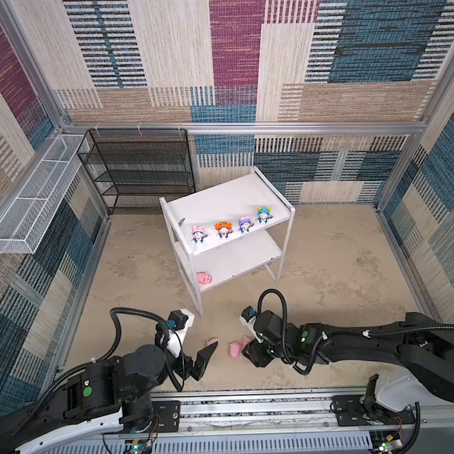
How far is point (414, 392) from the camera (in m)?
0.54
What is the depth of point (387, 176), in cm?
116.4
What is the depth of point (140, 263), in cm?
106.9
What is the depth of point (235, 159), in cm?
109.9
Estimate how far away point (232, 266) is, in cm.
84.8
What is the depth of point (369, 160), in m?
1.10
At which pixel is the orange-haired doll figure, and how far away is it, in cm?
(223, 228), 67.1 cm
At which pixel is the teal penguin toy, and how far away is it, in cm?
(263, 213), 70.1 cm
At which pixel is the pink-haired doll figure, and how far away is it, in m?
(198, 234), 0.666 m
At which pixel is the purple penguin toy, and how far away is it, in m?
(244, 223), 0.683 m
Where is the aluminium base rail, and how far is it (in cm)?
(307, 420), 74.5 cm
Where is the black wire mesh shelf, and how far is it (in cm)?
(131, 170), 111.9 cm
